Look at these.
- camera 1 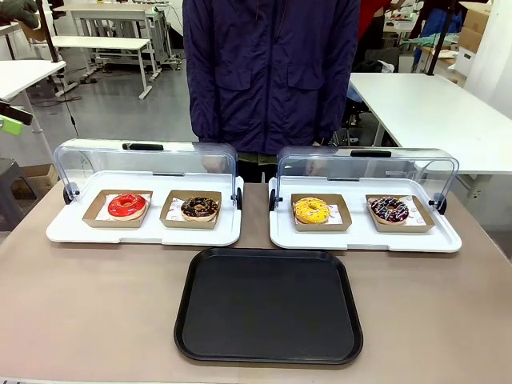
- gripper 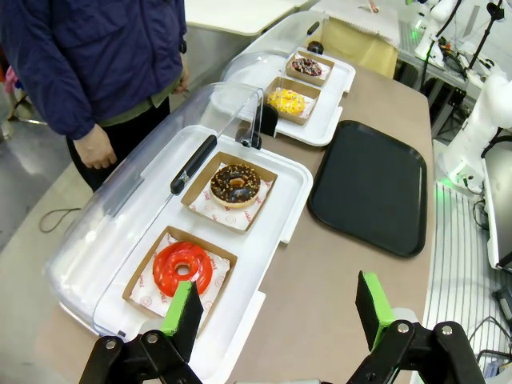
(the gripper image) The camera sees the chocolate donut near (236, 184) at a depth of 21 inches.
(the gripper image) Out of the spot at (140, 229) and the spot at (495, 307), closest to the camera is the spot at (140, 229).
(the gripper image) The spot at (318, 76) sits 31 inches from the camera.
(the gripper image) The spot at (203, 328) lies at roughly 16 inches from the camera.
